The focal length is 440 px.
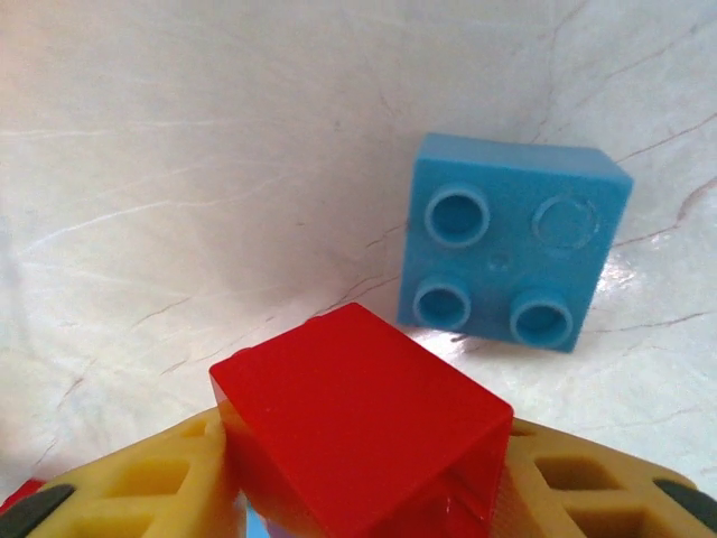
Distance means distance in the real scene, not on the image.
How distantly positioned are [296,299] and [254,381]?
3.8 cm

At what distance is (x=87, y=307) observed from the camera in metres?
0.128

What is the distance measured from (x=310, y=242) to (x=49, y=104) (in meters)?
0.068

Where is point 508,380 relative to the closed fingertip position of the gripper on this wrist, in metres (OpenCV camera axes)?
(0.036, -0.009, 0.013)

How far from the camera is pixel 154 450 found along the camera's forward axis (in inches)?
2.83

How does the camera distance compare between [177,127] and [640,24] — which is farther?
[177,127]

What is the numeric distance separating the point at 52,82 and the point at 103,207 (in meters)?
0.029

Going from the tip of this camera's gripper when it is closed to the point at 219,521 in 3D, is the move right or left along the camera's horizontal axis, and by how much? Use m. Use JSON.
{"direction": "left", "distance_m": 0.019}

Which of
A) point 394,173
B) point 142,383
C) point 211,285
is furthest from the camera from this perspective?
point 142,383

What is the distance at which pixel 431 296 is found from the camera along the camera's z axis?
3.01 inches

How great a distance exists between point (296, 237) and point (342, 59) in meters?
0.039

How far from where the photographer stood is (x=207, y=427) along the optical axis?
0.264ft

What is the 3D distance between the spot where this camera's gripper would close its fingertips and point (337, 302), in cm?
3.1

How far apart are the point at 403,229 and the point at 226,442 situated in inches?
2.12

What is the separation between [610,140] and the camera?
77mm

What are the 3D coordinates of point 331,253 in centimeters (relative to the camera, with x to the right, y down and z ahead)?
(-0.5, -0.4, 10.1)

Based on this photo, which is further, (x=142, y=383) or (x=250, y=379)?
(x=142, y=383)

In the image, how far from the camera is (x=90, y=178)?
0.107 metres

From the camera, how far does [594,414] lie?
10.4 centimetres

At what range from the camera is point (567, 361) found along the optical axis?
0.099m

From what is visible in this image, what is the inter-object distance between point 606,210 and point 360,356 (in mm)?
45

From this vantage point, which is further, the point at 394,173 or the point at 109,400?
the point at 109,400

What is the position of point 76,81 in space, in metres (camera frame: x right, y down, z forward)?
(-0.061, -0.042, 0.096)

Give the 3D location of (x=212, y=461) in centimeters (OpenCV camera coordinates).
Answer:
(-2.3, 3.0, 7.0)

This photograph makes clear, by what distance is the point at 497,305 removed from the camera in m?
0.075

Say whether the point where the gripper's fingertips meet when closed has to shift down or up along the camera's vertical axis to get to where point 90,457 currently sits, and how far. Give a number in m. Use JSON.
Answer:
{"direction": "down", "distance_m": 0.036}

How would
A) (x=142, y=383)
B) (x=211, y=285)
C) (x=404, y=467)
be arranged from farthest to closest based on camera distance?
1. (x=142, y=383)
2. (x=211, y=285)
3. (x=404, y=467)
